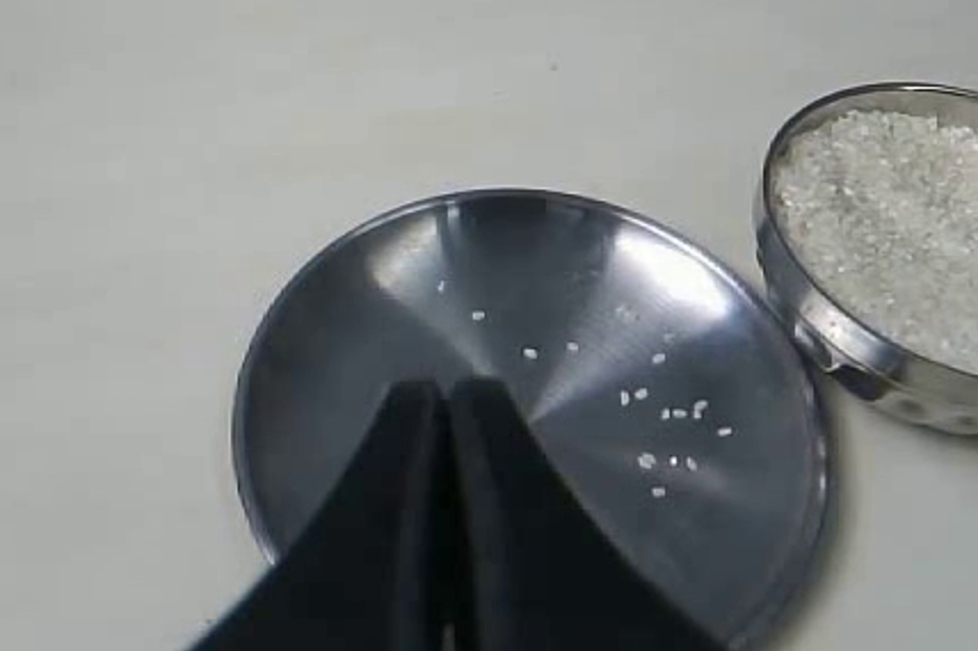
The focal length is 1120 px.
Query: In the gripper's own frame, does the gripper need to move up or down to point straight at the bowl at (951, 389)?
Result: down
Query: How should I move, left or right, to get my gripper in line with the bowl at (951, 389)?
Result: right
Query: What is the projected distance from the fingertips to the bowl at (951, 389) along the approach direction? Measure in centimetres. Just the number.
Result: 20.9
